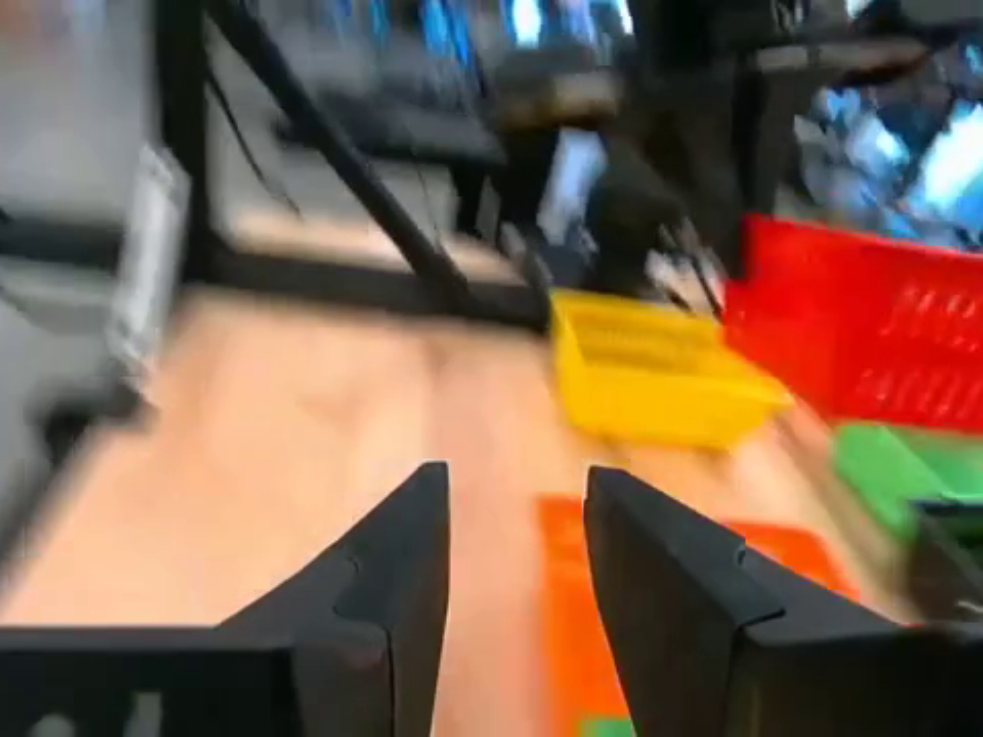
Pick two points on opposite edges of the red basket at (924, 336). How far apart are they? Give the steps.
Physical size ≈ 5.0 cm
Opposite edges: (916, 425), (942, 251)
Size in the image = √((942 − 916)² + (425 − 251)²) = 176 px
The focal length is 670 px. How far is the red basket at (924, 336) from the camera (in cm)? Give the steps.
Distance = focal length × physical size / size in the image = 670 × 5.0 / 176 = 19.0 cm
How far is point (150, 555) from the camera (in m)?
0.326
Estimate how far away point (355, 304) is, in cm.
55.7
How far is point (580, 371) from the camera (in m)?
0.451
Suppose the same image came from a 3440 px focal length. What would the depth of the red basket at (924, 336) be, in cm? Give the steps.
Distance = focal length × physical size / size in the image = 3440 × 5.0 / 176 = 97.7 cm
